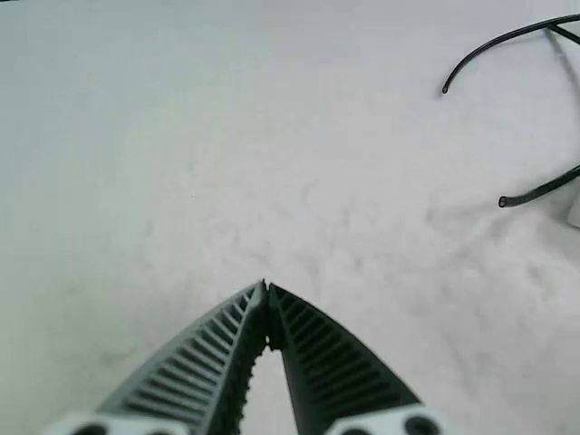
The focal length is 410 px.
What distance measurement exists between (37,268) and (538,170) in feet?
0.858

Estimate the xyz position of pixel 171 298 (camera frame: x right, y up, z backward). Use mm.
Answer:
(-53, -41, -199)

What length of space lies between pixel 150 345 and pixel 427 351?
0.403 ft

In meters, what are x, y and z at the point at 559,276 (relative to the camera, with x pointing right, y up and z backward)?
(0.124, -0.028, -0.184)

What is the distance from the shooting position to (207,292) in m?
0.199

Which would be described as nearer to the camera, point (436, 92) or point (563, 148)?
point (563, 148)

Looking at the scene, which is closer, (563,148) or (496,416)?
(496,416)

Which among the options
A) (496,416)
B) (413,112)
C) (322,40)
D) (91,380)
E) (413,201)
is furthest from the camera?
(322,40)

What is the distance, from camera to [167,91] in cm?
26.5

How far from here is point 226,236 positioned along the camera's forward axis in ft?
0.697

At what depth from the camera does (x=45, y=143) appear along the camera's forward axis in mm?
254

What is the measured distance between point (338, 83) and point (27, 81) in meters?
0.210

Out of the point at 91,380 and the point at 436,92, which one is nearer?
the point at 91,380

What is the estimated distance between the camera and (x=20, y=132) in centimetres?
26.1

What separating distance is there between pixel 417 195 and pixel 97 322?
16.9 centimetres

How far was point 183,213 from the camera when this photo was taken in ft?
0.726

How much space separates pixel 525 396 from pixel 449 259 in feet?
0.205

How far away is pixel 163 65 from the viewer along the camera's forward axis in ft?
0.900

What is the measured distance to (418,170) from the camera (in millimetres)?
218

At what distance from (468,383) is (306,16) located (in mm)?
237

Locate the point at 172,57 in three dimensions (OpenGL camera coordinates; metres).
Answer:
(-0.072, 0.104, -0.277)

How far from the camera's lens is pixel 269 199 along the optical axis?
0.221 meters

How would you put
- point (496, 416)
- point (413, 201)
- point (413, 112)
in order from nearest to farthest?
point (496, 416) < point (413, 201) < point (413, 112)
